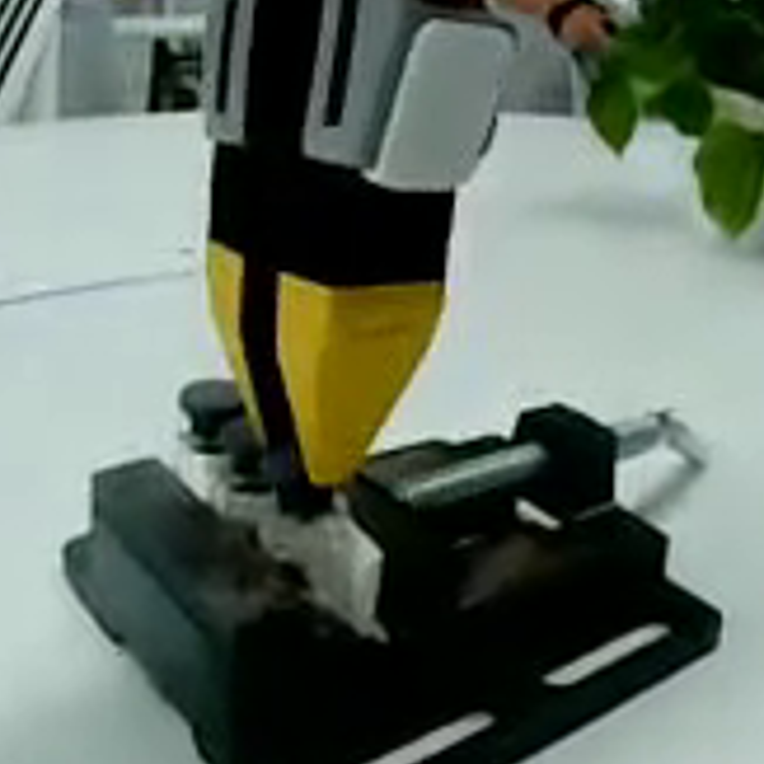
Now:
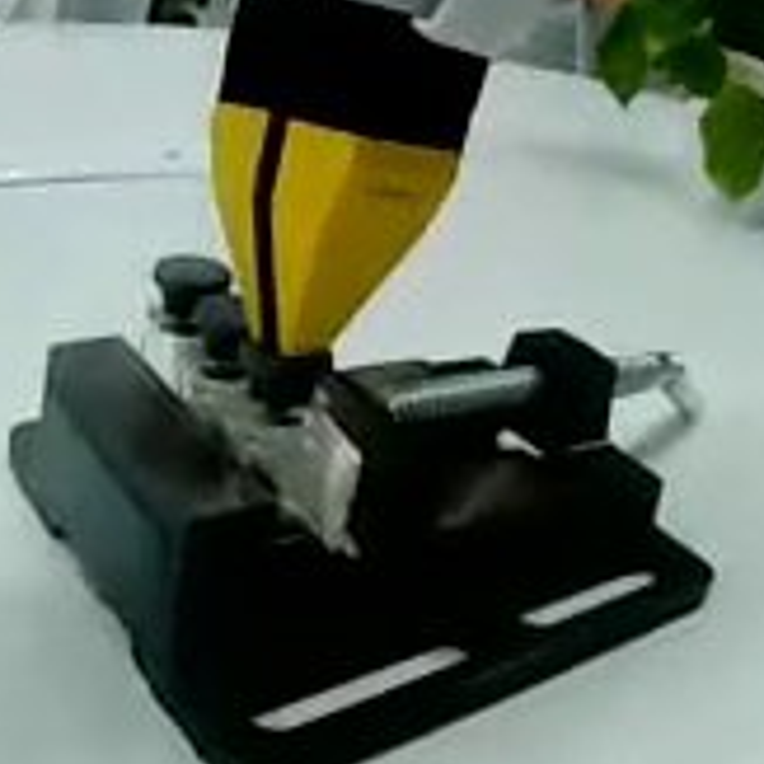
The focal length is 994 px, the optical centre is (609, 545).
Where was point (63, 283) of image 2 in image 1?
[92, 392]
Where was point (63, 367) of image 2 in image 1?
[106, 492]
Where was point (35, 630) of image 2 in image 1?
[99, 728]
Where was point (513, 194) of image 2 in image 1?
[519, 254]
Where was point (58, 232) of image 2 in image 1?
[84, 342]
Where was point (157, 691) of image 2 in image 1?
out of view
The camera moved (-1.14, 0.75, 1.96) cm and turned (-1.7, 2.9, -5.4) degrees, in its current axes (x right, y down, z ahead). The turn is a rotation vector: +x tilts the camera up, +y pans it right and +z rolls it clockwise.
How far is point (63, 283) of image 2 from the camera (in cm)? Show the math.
Same point in image 1: (92, 392)
Lens distortion: too large to triangulate
Estimated depth ≈ 32.4 cm
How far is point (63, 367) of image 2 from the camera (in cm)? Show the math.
Same point in image 1: (106, 492)
Lens distortion: too large to triangulate
Estimated depth ≈ 19.3 cm
